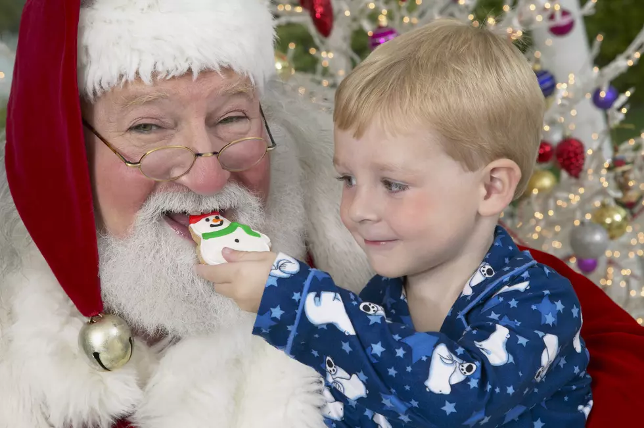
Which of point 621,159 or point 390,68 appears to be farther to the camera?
point 621,159

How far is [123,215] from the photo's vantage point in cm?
156

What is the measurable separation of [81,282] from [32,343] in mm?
164

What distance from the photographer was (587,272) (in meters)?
3.22

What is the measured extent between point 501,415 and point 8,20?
299 centimetres

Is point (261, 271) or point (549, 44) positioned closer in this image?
point (261, 271)

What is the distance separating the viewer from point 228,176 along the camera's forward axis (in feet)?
5.09

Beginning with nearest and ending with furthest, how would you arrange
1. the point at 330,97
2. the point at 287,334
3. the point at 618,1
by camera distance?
1. the point at 287,334
2. the point at 330,97
3. the point at 618,1

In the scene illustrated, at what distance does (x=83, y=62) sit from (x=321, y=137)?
0.71 m

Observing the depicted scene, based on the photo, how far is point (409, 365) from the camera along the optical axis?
4.18ft

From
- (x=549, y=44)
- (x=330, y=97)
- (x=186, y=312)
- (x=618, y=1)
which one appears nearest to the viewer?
(x=186, y=312)

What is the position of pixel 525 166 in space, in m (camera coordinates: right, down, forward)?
(0.46, -0.11, 1.52)

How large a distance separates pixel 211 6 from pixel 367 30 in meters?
1.54

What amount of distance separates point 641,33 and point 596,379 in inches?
80.1

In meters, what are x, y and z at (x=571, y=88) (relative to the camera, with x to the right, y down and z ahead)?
(1.11, -0.56, 3.02)

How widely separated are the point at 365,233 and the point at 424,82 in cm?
34

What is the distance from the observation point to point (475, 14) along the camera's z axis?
4.23m

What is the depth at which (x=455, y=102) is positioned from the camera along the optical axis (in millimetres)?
1394

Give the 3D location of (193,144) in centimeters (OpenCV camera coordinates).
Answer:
(-28, -15, 150)

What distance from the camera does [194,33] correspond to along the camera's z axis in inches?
57.2

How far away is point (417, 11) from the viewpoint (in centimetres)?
299

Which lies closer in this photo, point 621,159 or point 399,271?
point 399,271

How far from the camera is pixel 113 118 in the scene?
1495 mm
